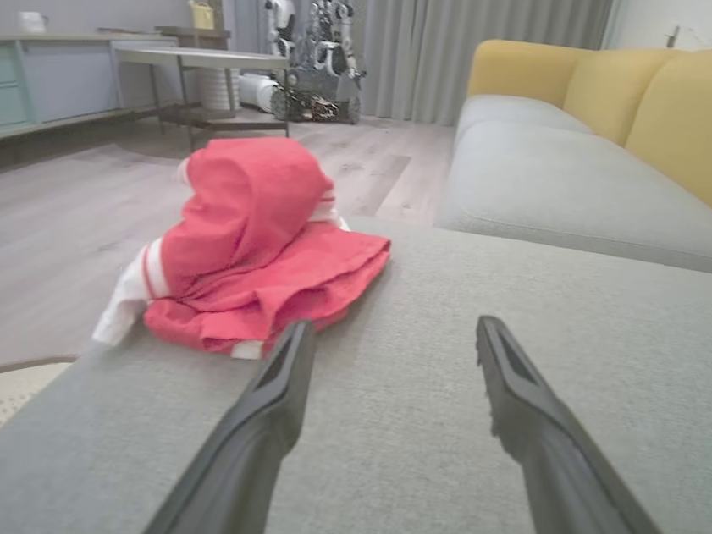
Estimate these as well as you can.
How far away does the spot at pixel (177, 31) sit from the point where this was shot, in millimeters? 2637mm
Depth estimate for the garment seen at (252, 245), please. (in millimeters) 324mm
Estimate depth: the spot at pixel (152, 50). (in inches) 75in
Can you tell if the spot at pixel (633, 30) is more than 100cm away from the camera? yes
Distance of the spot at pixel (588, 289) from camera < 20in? yes
